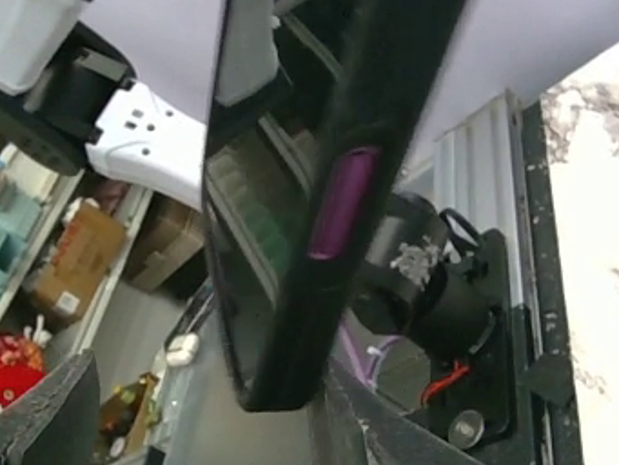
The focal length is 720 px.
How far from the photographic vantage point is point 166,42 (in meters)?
0.757

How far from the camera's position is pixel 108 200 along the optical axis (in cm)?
275.2

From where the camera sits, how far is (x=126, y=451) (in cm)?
210.5

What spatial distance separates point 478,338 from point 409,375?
0.083 m

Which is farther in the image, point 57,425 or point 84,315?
point 84,315

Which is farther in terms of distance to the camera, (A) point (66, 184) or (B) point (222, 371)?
(A) point (66, 184)

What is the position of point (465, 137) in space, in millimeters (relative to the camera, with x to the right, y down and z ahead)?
(160, -98, 771)

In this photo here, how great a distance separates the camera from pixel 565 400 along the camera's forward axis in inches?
18.75

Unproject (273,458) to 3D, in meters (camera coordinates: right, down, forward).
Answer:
(-0.036, 0.220, 0.682)

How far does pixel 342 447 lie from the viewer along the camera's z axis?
101 millimetres

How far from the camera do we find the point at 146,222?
2.816m

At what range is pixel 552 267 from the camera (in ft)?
1.833

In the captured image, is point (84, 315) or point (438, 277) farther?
point (84, 315)

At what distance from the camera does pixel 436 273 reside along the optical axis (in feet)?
1.743

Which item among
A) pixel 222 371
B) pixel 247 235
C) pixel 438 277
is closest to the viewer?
pixel 247 235

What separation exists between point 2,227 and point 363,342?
1.874 meters

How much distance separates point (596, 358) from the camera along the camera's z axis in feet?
1.560

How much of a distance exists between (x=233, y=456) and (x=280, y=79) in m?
0.680

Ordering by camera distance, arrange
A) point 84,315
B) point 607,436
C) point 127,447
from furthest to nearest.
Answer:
point 84,315
point 127,447
point 607,436

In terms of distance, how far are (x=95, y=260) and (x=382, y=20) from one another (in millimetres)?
2499

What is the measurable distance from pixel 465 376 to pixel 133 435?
1.804 metres

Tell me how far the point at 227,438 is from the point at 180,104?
38.1 centimetres

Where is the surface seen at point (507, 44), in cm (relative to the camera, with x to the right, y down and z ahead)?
(18.8, -18.0, 71.8)
